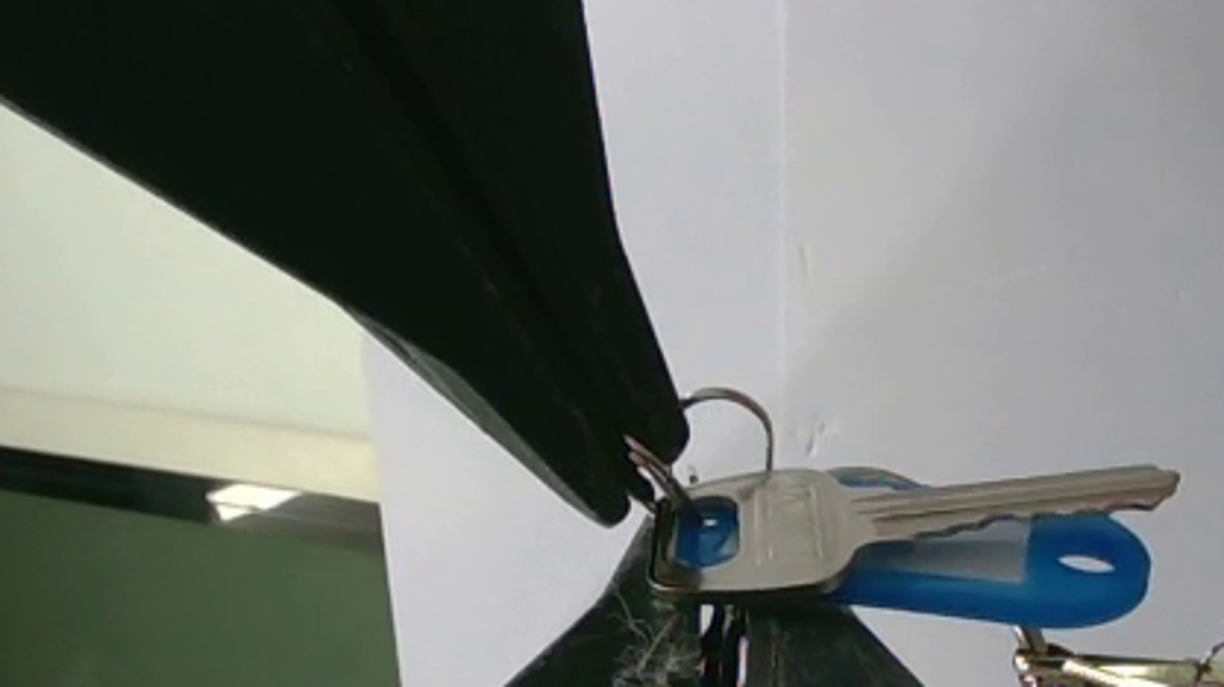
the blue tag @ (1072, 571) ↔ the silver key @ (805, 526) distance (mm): 26
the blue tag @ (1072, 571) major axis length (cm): 2.8
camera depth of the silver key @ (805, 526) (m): 0.114
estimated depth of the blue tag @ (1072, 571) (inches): 4.4
